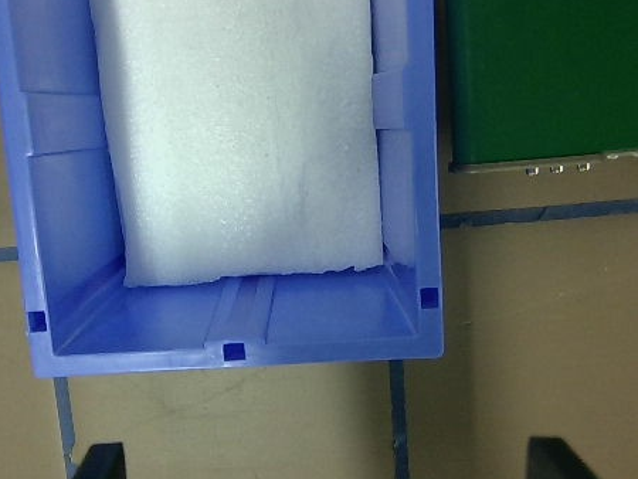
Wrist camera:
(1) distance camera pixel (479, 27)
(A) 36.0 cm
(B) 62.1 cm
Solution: A
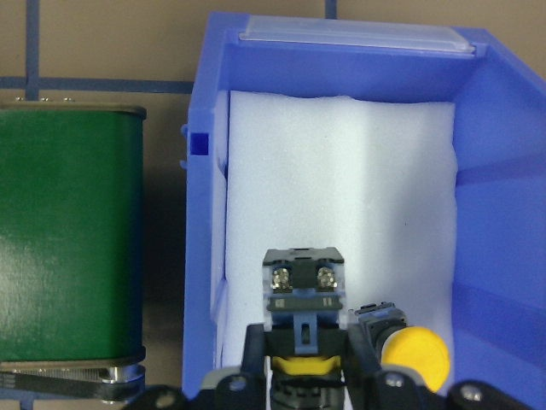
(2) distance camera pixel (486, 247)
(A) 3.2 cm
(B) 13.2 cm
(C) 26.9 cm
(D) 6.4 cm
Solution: C
